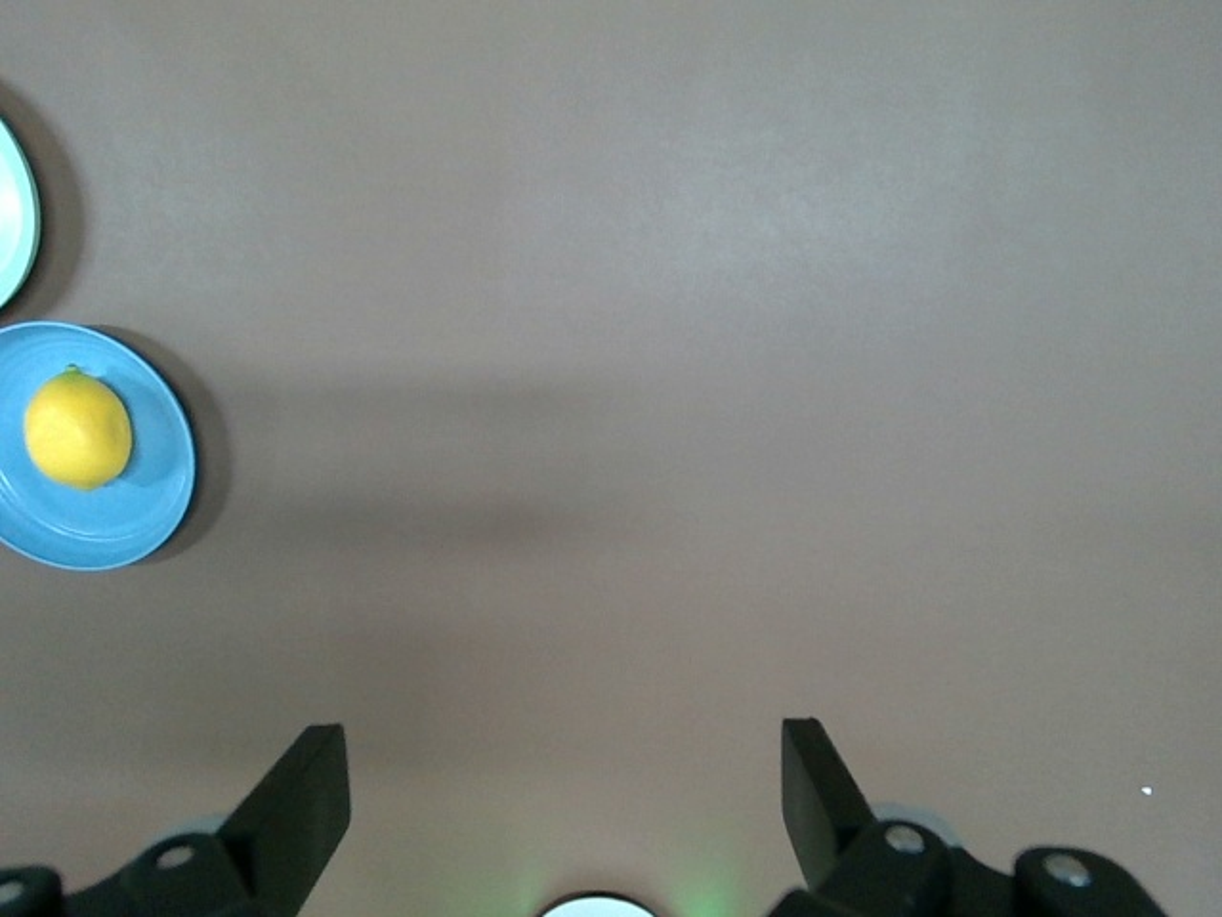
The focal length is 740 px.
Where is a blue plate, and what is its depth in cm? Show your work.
Location: (73, 530)
Edge pixels: (98, 333), (98, 568)
Size in pixels = 568 − 333 = 235 px
Physical size ≈ 19.1 cm
Depth = focal length × physical size ÷ size in pixels = 740 × 19.1 ÷ 235 = 60.1 cm
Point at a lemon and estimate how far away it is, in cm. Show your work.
Location: (79, 425)
Edge pixels: (47, 474), (110, 390)
Size in pixels = √((110 − 47)² + (474 − 390)²) = 105 px
Physical size ≈ 7.5 cm
Depth = focal length × physical size ÷ size in pixels = 740 × 7.5 ÷ 105 = 52.9 cm
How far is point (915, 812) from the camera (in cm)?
64.9
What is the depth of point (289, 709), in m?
0.65
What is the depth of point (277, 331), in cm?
57.1
